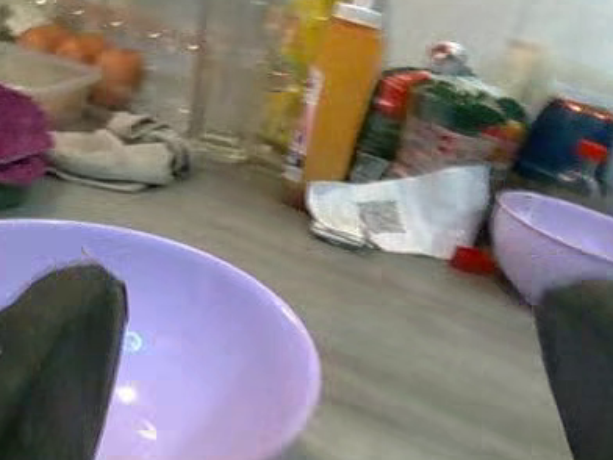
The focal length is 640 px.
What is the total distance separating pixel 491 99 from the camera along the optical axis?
1.681ft

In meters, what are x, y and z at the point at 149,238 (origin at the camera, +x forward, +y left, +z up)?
(0.244, 0.062, -0.003)

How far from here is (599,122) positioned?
528mm

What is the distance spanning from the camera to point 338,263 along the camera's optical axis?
0.442 meters

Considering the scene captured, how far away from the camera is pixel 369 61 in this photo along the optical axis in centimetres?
49.6

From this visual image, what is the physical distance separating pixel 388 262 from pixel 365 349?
141 millimetres

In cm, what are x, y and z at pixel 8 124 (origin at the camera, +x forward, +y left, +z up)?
(39.4, 18.8, 6.7)

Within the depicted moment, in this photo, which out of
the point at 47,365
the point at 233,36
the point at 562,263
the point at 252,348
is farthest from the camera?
the point at 233,36

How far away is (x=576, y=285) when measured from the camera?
92 millimetres

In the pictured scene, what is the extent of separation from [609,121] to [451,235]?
0.533 ft

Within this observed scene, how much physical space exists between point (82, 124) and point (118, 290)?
20.17 inches

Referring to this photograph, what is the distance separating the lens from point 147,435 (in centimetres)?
21.5

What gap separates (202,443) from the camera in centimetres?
21.1

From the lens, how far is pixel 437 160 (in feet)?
1.705

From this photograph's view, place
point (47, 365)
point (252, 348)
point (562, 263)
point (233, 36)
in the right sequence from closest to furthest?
point (47, 365) → point (252, 348) → point (562, 263) → point (233, 36)

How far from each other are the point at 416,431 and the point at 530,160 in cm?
32.9

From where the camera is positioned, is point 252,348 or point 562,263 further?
point 562,263

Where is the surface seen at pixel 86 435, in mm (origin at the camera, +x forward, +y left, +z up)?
(79, 29, -27)

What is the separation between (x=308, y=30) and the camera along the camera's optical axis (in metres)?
0.608

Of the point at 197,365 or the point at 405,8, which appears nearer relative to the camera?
the point at 197,365

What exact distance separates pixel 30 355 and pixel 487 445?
10.21 inches

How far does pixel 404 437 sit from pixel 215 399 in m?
0.097

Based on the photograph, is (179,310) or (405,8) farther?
(405,8)
